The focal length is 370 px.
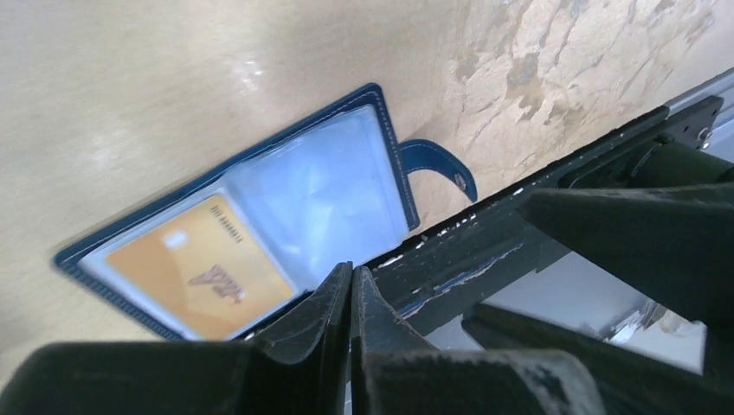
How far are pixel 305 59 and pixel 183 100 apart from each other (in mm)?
52

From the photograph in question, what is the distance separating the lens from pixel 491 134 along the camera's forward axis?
238 millimetres

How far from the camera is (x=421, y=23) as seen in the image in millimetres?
173

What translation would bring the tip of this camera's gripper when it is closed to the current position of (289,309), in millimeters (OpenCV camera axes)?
(-44, 37, 82)

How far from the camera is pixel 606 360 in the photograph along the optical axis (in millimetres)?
84

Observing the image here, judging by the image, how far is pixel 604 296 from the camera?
531 mm

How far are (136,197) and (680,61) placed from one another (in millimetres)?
395

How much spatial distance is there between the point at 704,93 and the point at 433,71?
31.9 centimetres

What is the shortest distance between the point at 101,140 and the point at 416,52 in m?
0.139

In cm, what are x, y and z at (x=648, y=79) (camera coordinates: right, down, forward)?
(21.8, -10.4, 29.1)

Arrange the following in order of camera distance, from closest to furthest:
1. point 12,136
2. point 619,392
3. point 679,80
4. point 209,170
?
point 619,392 < point 12,136 < point 209,170 < point 679,80

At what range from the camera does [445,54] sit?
188 mm

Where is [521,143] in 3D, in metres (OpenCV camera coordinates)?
(0.103, -0.047, 0.259)

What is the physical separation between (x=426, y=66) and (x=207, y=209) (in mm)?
126

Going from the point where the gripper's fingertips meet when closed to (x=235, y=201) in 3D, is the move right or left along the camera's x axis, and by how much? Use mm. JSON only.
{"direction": "left", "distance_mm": 54}

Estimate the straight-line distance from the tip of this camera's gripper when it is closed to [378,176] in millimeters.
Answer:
62

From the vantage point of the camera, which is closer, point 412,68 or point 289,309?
point 412,68

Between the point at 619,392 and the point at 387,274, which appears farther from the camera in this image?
the point at 387,274

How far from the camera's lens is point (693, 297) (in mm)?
121

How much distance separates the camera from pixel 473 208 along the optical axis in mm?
273

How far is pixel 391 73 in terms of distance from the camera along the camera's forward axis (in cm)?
18.0

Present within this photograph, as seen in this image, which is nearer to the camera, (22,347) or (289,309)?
(22,347)

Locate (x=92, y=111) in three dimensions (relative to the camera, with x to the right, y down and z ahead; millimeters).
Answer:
(-100, -35, 130)

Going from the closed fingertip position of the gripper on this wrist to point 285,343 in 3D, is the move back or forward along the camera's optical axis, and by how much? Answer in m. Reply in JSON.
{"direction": "back", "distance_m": 0.076}

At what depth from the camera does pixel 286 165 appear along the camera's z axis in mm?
170

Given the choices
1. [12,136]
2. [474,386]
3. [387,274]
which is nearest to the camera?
[474,386]

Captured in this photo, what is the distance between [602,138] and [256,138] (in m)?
0.280
